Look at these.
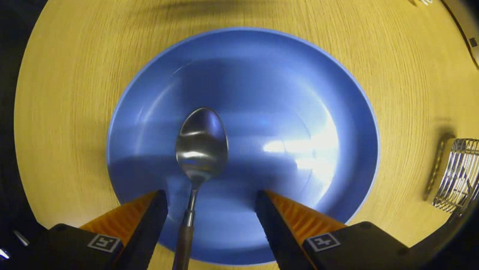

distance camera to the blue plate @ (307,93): 141 mm.
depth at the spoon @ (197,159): 143 mm.
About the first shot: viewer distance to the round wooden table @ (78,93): 162 mm.
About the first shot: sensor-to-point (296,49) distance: 123 mm.
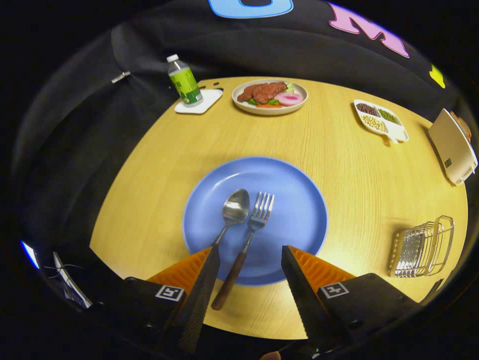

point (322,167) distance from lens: 263 mm.
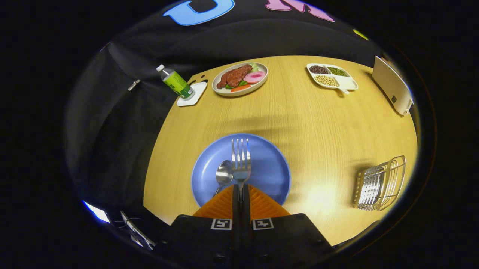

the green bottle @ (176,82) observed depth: 359 mm.
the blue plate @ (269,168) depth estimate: 222 mm.
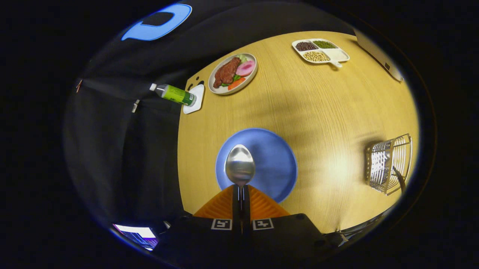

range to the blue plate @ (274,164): 253 mm.
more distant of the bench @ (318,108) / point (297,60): Point (297,60).
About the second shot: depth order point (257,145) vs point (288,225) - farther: Point (257,145).
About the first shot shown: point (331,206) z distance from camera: 147 mm.
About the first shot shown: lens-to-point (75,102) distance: 163 mm.
